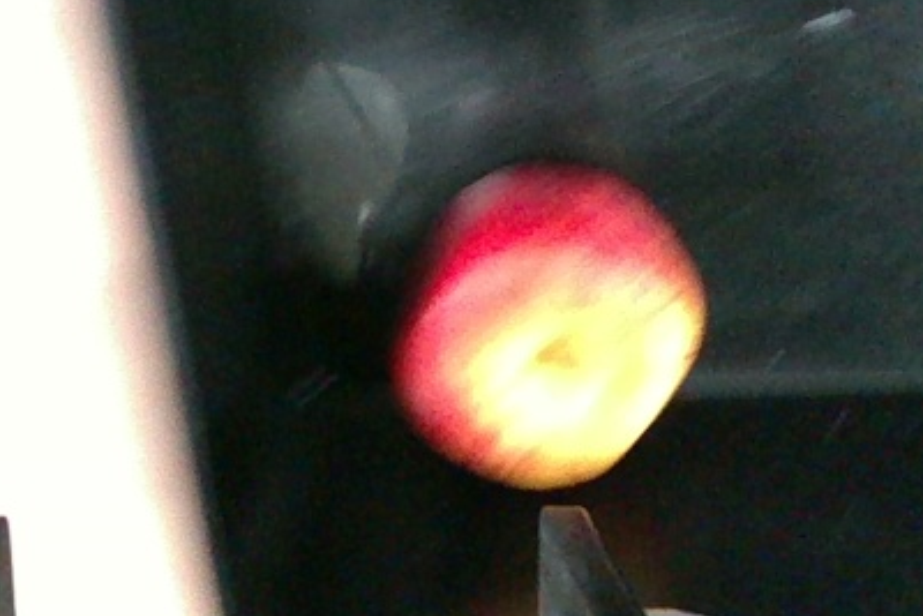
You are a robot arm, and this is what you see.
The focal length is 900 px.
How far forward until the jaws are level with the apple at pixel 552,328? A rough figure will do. approximately 4 centimetres
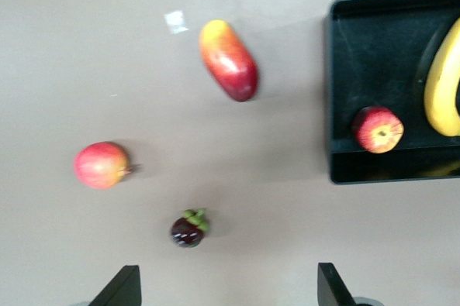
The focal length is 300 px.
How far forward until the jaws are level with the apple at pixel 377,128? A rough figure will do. approximately 28 centimetres
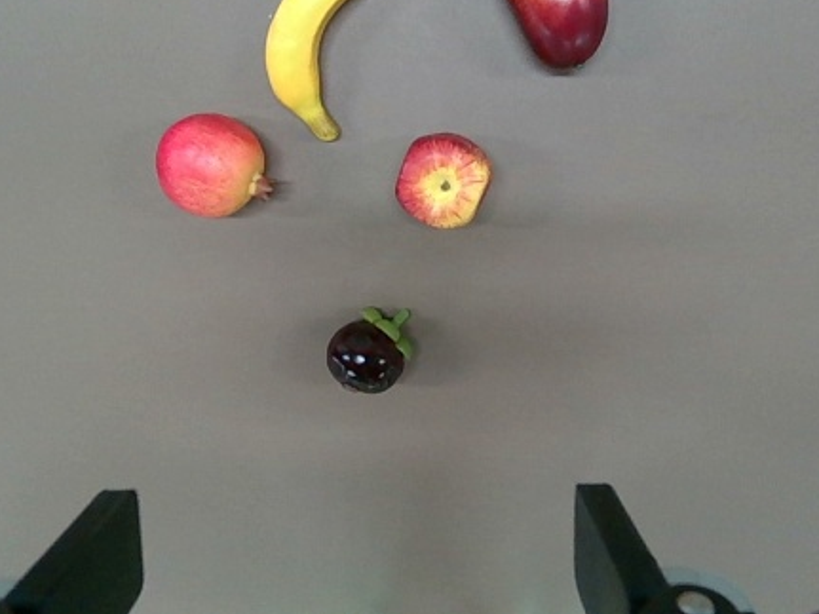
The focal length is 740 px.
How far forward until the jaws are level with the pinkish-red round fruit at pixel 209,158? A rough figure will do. approximately 36 centimetres
